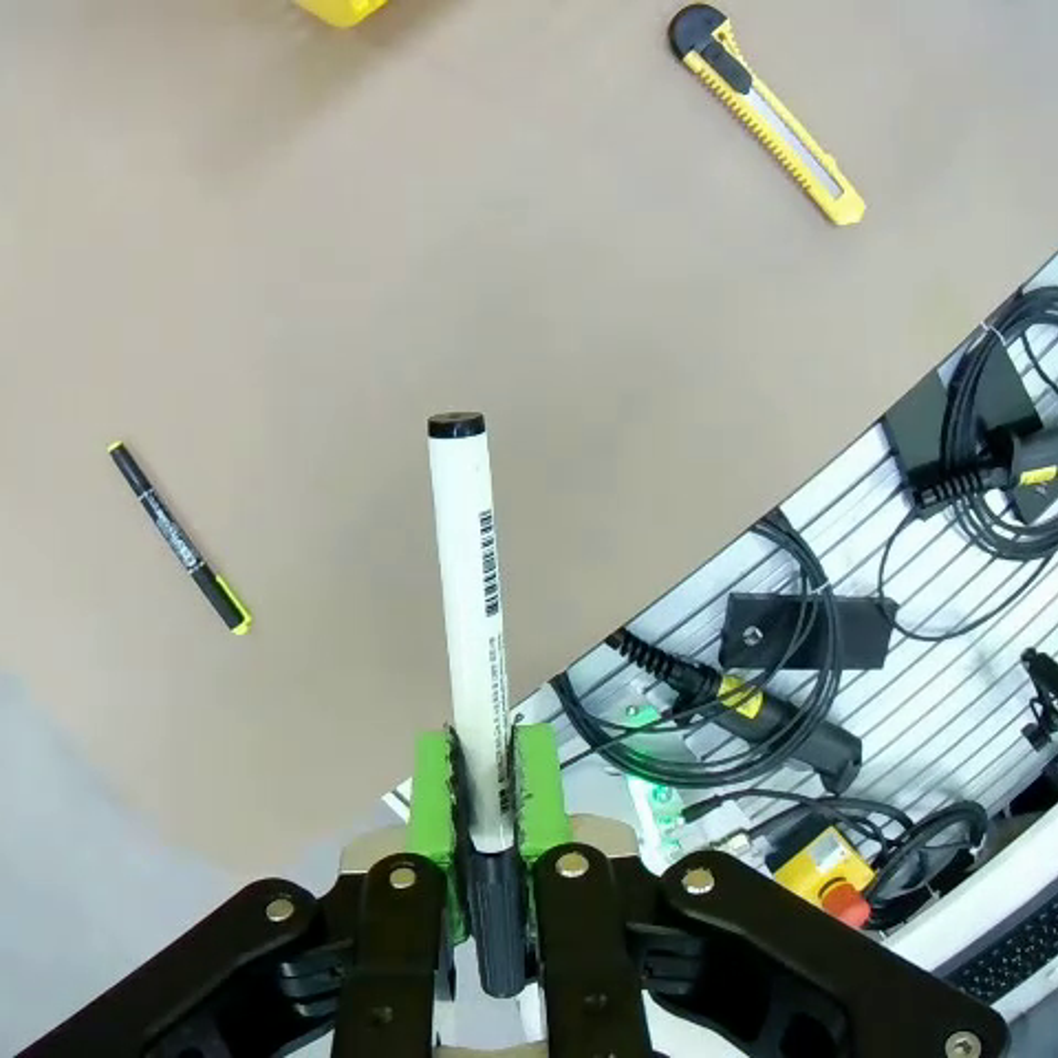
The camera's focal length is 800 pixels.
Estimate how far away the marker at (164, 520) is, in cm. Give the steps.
Actual span ≈ 13.5 cm
Edges: (110, 448), (247, 632)
Span in pixels = √((247 - 110)² + (632 - 448)²) = 229 px
Depth = focal length × actual span / span in pixels = 800 × 13.5 / 229 = 47.2 cm
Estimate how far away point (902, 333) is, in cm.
39.1
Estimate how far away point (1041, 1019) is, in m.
0.640
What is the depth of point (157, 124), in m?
0.379
